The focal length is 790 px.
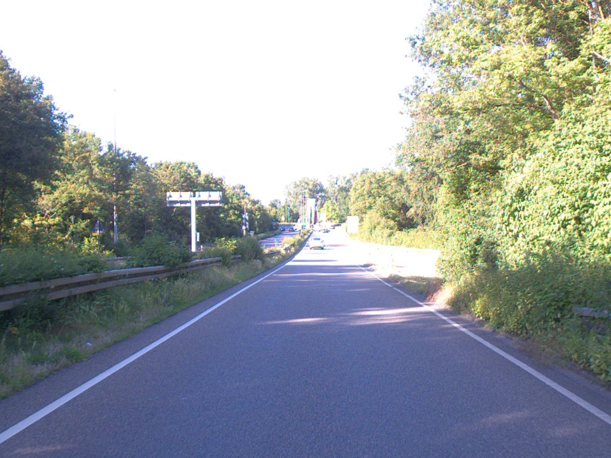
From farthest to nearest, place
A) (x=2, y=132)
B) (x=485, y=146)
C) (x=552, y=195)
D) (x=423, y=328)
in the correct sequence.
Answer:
1. (x=2, y=132)
2. (x=485, y=146)
3. (x=552, y=195)
4. (x=423, y=328)

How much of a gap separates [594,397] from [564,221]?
954 cm

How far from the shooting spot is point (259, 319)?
15.7 m

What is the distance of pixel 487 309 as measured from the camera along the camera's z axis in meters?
15.1

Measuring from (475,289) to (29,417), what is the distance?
12.1 meters

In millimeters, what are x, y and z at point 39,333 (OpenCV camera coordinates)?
(-3852, 1439, 11486)

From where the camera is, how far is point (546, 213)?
17.6m

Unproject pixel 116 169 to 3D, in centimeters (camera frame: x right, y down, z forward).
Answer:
(-1282, -384, 5380)

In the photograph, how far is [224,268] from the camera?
99.1 feet

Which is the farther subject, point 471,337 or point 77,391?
point 471,337

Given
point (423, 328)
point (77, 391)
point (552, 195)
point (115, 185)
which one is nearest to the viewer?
point (77, 391)

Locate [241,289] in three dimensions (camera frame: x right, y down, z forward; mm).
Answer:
(-2057, 1869, 25499)

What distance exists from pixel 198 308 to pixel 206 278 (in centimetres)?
665

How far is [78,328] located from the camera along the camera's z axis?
1228 cm

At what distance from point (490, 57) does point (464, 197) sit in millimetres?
15063

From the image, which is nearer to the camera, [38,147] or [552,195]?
[552,195]

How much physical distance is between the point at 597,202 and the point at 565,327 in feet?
15.4

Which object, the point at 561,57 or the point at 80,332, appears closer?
the point at 80,332

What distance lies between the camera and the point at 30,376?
28.2 ft

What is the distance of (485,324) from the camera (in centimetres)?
1485

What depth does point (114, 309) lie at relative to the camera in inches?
528

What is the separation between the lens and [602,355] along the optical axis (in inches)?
341

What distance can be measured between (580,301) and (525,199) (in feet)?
39.6
